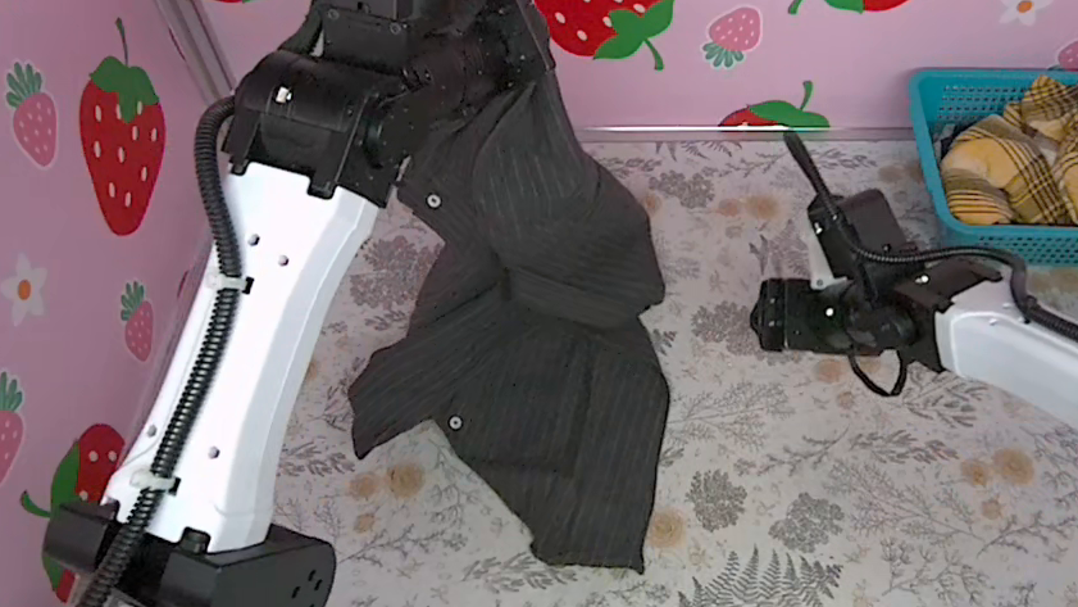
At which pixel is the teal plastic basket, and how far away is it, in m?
(942, 98), 1.173 m
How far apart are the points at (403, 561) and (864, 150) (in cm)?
74.5
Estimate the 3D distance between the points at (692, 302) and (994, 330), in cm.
48.6
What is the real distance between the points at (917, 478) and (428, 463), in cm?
49.0
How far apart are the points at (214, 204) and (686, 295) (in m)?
0.691
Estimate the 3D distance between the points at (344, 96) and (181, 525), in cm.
21.1
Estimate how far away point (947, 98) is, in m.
1.173
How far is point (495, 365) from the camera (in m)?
0.989
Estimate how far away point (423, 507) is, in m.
0.918
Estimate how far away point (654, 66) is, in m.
1.191
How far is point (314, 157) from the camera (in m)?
0.452
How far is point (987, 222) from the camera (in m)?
1.025
